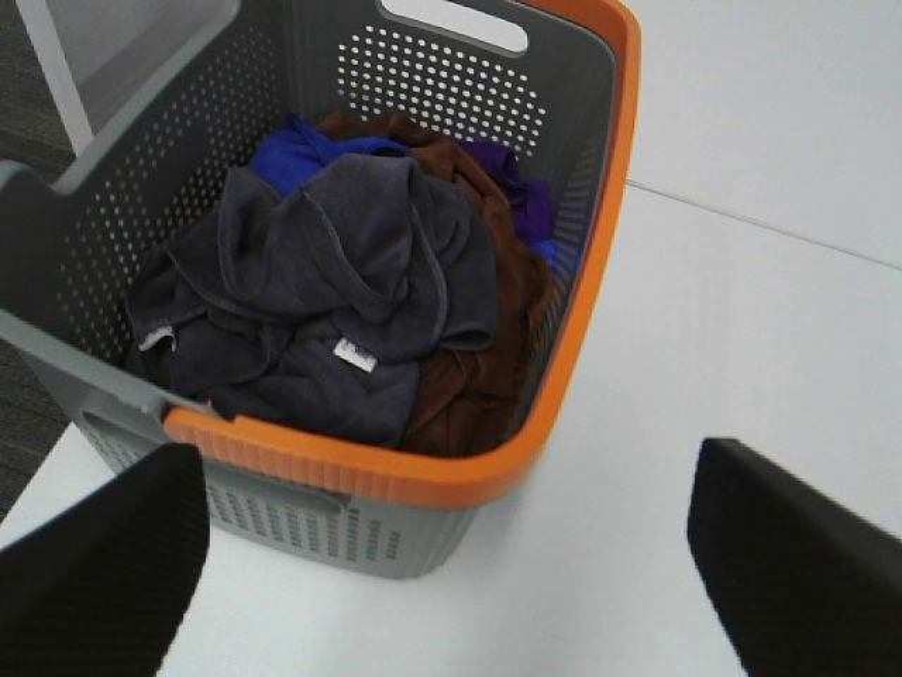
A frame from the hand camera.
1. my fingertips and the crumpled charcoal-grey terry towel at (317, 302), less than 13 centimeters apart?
nope
